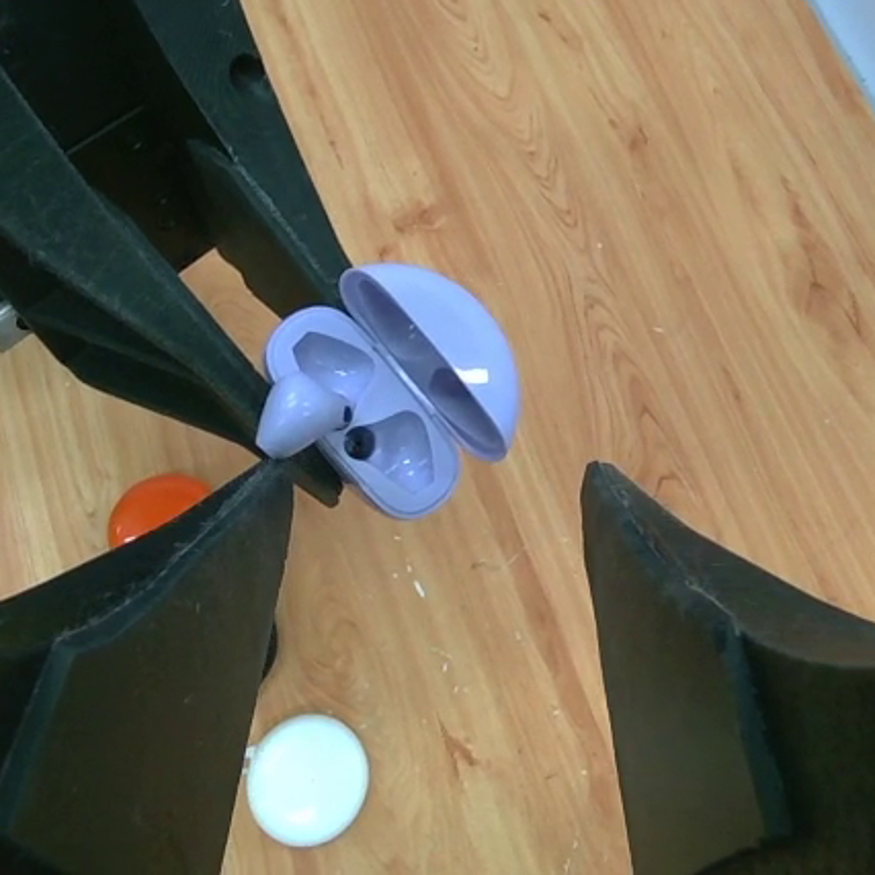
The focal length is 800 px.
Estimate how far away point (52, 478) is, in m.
0.353
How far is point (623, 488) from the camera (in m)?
0.128
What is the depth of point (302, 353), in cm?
15.7
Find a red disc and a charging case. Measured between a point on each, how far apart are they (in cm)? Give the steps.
Red disc: at (154, 501), depth: about 34.4 cm
Charging case: at (419, 353), depth: about 15.5 cm
Difference in the image plane: about 13.9 cm
Depth difference = 34.4 - 15.5 = 18.9 cm
Distance = sqrt(difference in the image plane^2 + depth difference^2) = sqrt(13.9^2 + 18.9^2) = 23.5 cm
